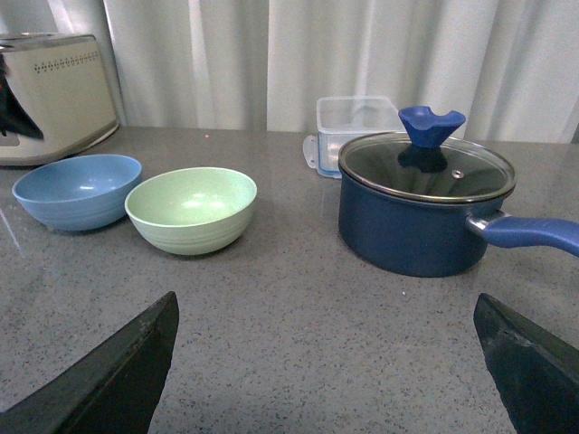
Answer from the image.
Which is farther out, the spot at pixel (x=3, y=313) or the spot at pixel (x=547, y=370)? spot at pixel (x=3, y=313)
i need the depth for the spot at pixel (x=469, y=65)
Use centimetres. 63.5
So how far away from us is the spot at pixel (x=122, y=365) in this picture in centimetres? 7.2
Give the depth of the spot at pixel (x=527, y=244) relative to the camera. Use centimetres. 26.9
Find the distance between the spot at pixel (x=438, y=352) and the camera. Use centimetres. 27.2
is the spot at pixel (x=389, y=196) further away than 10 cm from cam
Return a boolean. true
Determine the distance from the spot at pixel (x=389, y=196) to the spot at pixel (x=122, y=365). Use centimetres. 27.0
